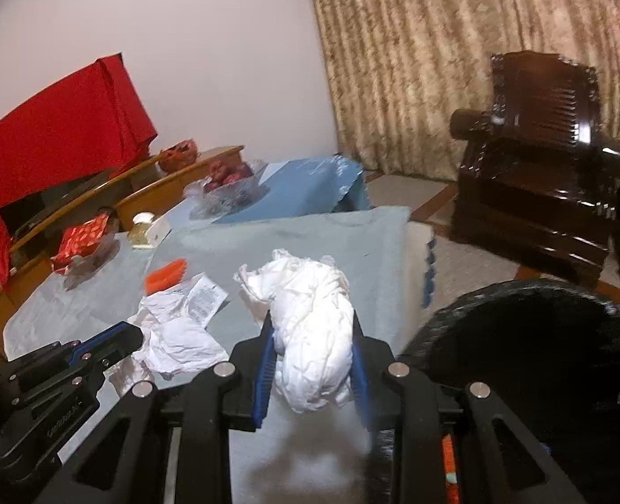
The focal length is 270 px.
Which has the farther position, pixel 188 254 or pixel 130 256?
pixel 130 256

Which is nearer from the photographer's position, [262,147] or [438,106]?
[438,106]

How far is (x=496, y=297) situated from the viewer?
0.244 m

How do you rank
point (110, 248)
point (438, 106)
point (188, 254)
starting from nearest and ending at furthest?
point (188, 254) < point (110, 248) < point (438, 106)

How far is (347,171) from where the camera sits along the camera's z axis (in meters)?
0.988

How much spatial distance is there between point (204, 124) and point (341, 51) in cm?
135.4

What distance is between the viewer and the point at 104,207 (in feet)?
3.870

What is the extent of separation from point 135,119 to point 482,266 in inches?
71.94

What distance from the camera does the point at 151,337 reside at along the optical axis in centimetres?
16.1

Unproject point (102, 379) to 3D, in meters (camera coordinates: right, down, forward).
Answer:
(-0.116, 0.071, 0.106)

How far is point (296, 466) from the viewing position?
17.3 centimetres

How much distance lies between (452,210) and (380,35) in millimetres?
1471

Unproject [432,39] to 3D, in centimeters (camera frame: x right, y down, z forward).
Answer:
(85.8, -149.5, 133.7)

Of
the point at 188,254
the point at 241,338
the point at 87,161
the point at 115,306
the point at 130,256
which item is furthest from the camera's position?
the point at 87,161

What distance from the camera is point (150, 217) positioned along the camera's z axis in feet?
2.107

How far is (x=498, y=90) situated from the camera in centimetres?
107.3

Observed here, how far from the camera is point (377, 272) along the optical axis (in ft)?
1.081

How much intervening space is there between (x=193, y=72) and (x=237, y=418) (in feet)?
6.800

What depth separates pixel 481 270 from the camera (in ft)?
3.267

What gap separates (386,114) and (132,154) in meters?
1.869

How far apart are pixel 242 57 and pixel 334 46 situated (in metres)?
0.857

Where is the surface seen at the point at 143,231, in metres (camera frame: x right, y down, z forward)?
(-0.444, -0.053, 0.629)

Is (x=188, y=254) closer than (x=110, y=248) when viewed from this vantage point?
Yes
